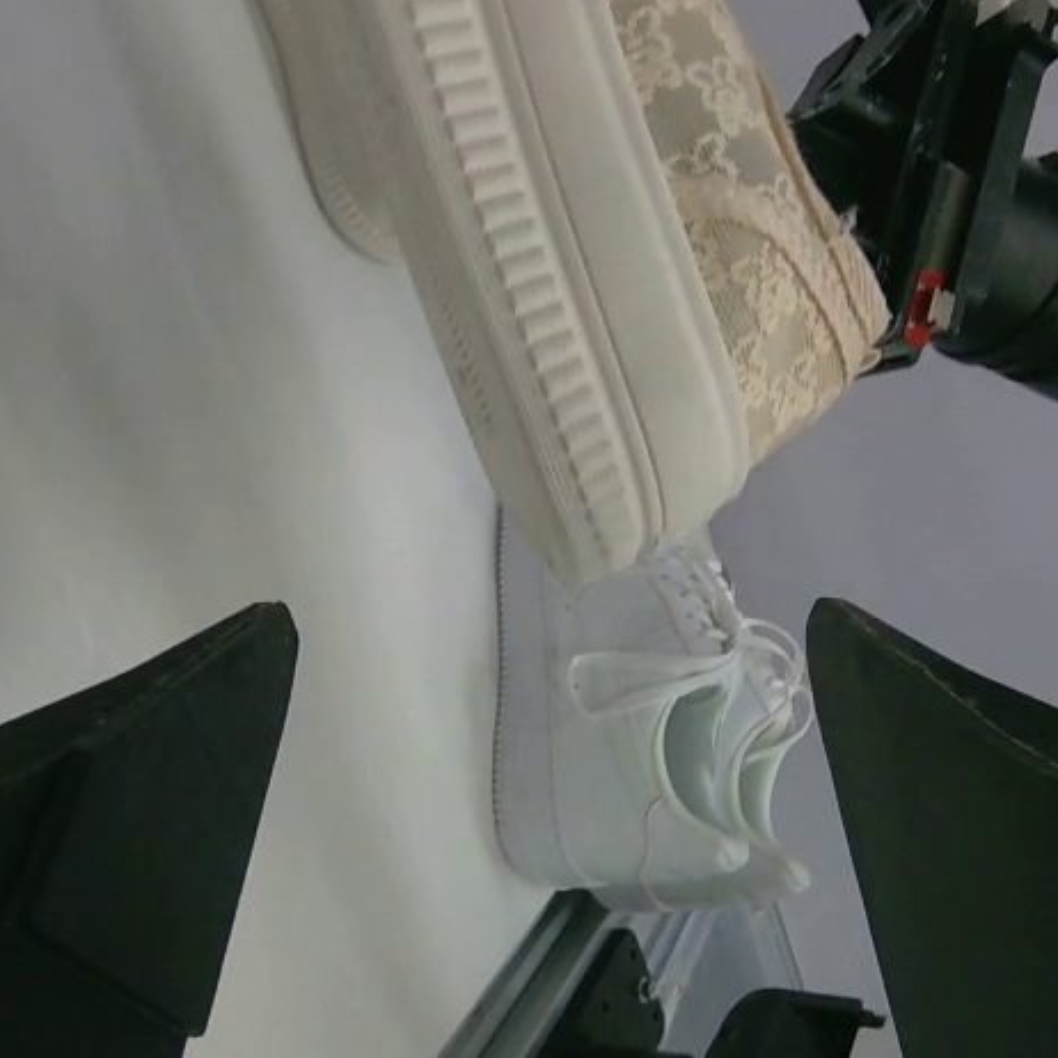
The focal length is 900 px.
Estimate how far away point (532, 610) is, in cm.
47.0
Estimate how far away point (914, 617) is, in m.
0.601
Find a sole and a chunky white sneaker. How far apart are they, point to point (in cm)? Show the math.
Sole: at (546, 250), depth ≈ 15.2 cm
Chunky white sneaker: at (649, 296), depth ≈ 15.6 cm
Offset across the image ≈ 1.9 cm
Depth offset = 15.6 − 15.2 = 0.4 cm
Total distance = √(offset across the image² + depth offset²) = √(1.9² + 0.4²) = 1.9 cm
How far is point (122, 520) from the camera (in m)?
0.303
